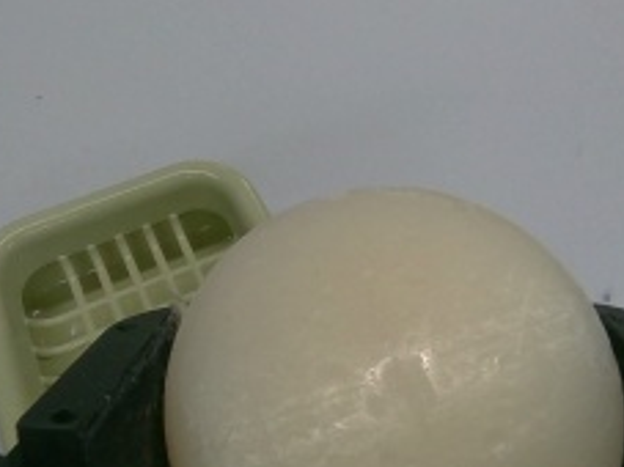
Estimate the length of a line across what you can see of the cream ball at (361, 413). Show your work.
True size ≈ 6.0 cm
Edges: (166, 413), (622, 413)
Apparent size = 622 - 166 = 456 px
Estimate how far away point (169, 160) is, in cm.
22.3
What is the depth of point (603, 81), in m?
0.247
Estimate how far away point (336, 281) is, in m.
0.078
